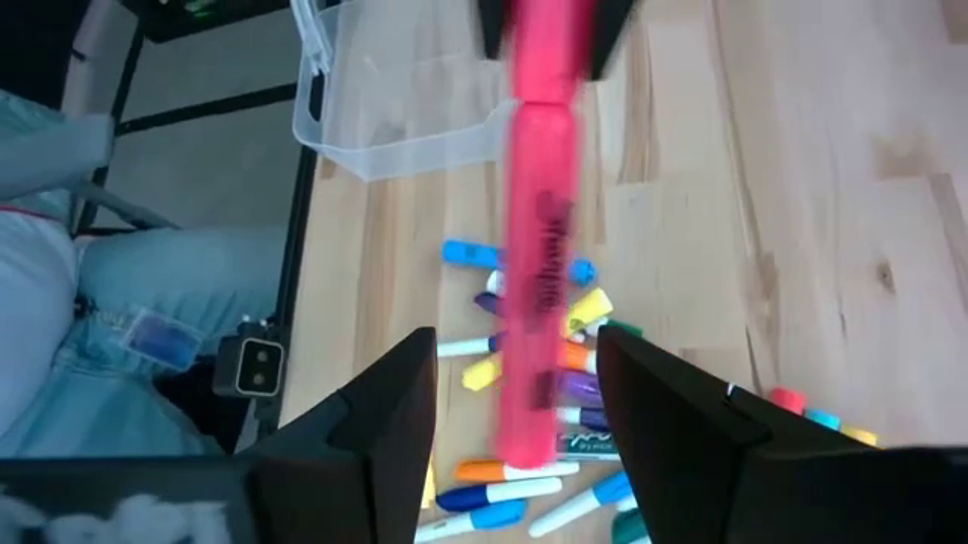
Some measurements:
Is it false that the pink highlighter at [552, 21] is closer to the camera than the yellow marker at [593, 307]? no
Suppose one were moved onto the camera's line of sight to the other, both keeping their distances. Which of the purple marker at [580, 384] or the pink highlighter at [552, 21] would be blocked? the purple marker
